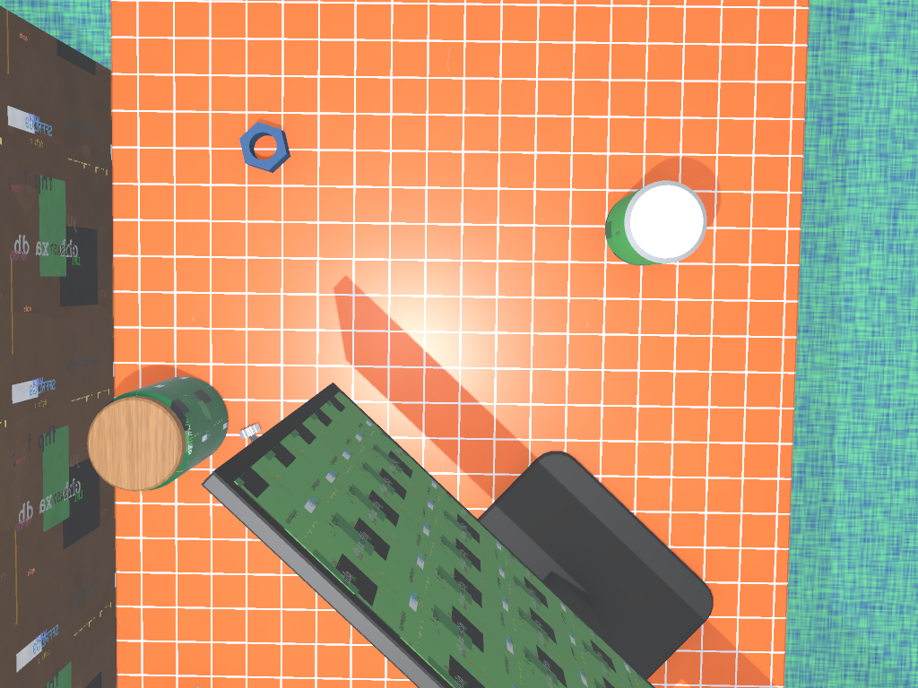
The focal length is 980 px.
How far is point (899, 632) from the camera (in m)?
1.837
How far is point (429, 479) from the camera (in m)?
0.755
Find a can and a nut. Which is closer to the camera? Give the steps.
Can: at (656, 224), depth ≈ 77.7 cm
Nut: at (250, 143), depth ≈ 88.2 cm
Comparison: 77.7 < 88.2
Closer: can
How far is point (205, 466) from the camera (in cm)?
91.8
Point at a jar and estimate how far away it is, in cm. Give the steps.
Location: (157, 433)
Opposite edges: (130, 392), (184, 472)
Apparent size = √((184 - 130)² + (472 - 392)²) = 97 px
Physical size ≈ 7.8 cm
Depth = focal length × physical size / apparent size = 980 × 7.8 / 97 = 78.8 cm
